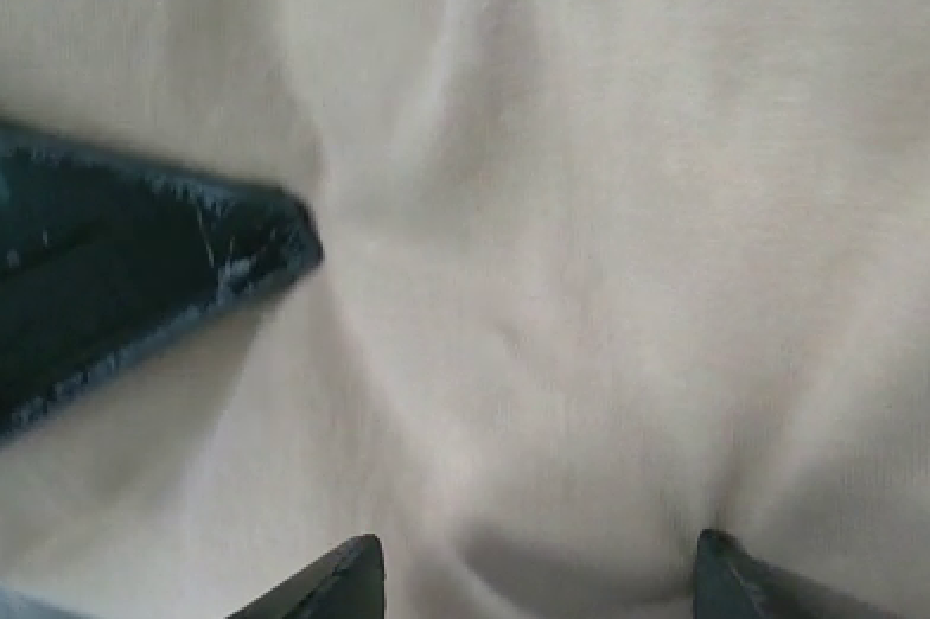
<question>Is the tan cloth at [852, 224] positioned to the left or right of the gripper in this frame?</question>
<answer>right</answer>
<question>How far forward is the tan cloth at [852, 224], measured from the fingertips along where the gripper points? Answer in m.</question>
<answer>roughly 0.015 meters</answer>
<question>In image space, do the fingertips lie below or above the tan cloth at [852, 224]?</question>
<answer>below</answer>
